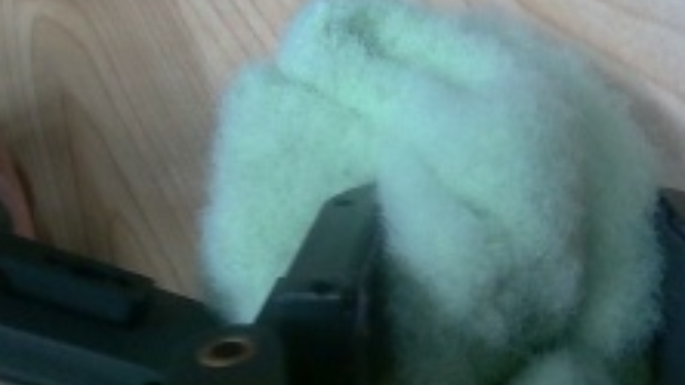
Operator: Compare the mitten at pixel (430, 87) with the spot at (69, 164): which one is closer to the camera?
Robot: mitten at pixel (430, 87)
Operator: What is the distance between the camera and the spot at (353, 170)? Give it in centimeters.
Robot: 9.3
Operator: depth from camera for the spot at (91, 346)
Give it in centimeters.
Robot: 8.6
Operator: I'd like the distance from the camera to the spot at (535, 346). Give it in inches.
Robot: 3.1
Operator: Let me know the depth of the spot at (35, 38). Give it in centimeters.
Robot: 23.0
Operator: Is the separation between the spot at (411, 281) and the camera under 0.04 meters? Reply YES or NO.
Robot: NO.
